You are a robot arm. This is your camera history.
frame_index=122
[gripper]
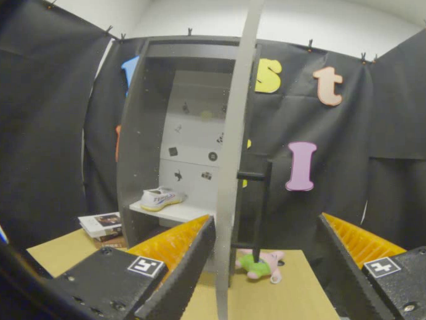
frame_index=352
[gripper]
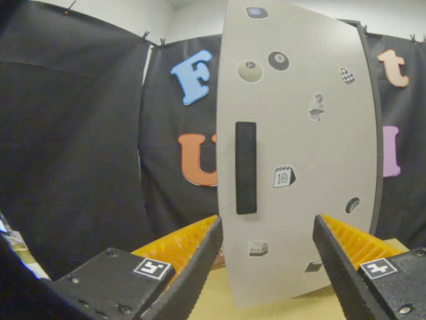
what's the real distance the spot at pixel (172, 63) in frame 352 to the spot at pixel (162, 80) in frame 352 137 millimetres
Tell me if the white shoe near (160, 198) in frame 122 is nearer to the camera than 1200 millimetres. yes
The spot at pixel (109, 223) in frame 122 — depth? 858 millimetres
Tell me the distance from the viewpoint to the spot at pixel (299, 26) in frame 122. 1034 millimetres
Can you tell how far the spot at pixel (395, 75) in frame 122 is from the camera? 562 millimetres
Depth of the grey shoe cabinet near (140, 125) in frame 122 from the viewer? 646 millimetres
